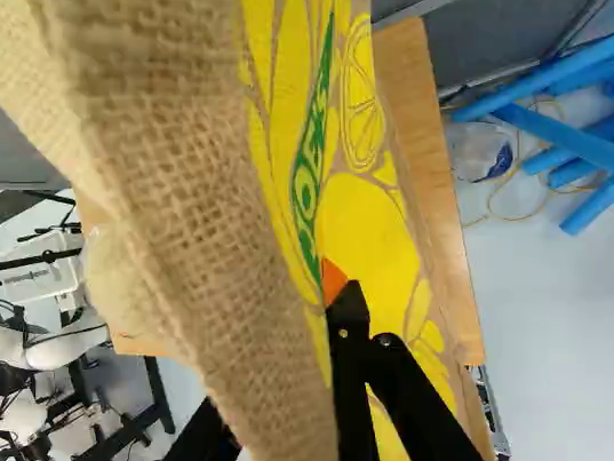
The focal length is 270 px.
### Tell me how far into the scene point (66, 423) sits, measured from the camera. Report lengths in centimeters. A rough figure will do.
278 centimeters

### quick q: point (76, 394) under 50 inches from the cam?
Nope

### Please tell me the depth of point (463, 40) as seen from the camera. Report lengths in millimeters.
628 millimeters

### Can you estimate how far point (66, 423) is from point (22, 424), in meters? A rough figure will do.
2.75 meters

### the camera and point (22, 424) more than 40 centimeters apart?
Yep

